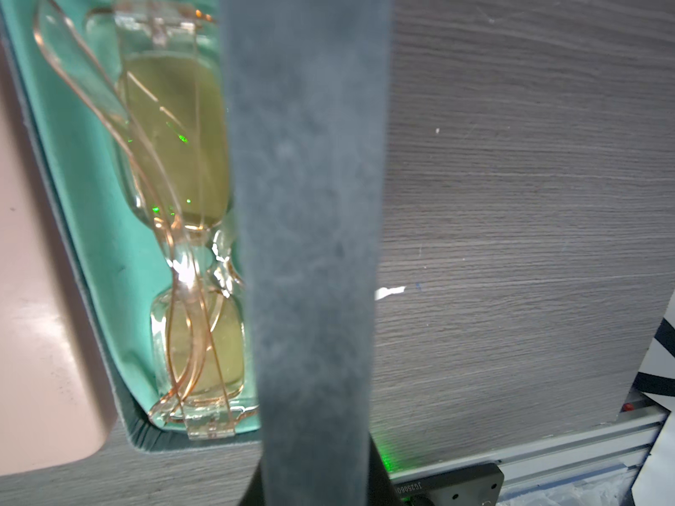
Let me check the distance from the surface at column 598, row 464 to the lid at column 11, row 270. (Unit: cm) roughly 46.3 cm
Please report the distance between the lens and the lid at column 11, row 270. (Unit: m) Somewhere near 0.093 m.
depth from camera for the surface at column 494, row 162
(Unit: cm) About 16.1 cm from the camera.
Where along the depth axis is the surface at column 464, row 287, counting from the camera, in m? Looks like 0.184 m.
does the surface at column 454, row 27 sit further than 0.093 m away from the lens Yes
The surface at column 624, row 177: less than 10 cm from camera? No
